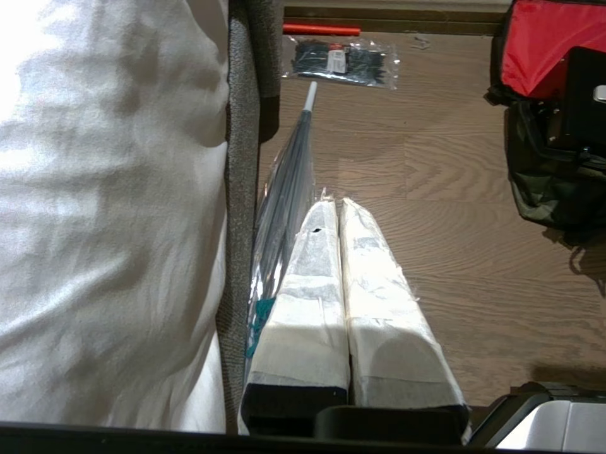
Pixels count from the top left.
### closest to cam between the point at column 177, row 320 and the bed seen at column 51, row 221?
The bed seen at column 51, row 221

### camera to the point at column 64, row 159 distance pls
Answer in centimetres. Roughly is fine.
15 cm

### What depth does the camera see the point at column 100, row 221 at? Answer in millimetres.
167 mm

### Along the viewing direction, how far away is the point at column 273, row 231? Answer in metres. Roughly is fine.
0.68 m

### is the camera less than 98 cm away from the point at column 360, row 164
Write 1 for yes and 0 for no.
1

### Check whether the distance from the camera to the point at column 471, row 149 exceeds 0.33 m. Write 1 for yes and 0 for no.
1

